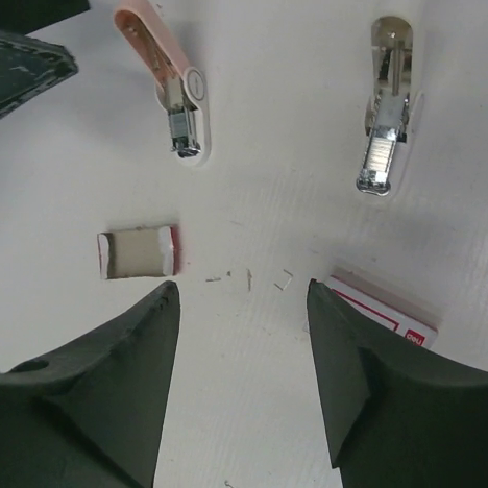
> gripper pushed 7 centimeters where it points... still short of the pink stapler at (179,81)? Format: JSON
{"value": true}
